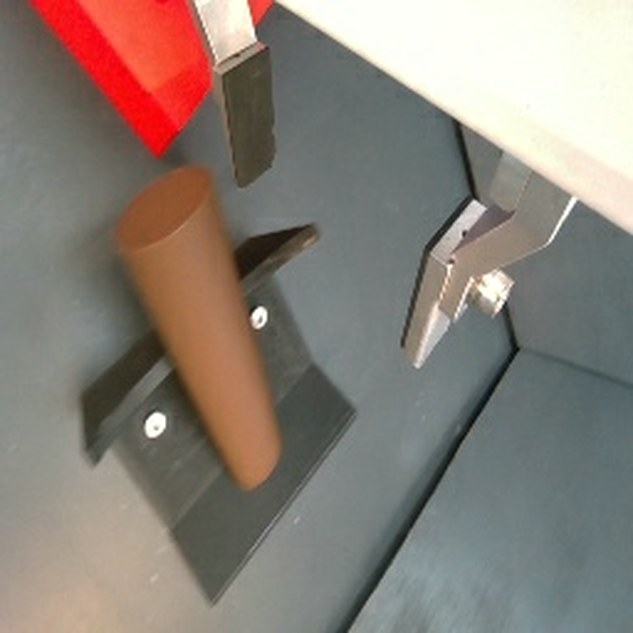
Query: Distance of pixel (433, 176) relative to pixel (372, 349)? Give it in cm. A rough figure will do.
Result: I'd say 13 cm.
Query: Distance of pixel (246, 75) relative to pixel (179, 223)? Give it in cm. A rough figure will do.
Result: I'd say 4 cm.
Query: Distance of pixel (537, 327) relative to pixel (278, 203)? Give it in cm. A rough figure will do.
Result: I'd say 29 cm.
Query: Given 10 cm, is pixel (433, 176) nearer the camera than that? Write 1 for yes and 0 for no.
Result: 0
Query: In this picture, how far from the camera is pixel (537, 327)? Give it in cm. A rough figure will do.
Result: Its depth is about 39 cm.
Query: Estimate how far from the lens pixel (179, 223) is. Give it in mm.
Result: Maybe 115 mm.
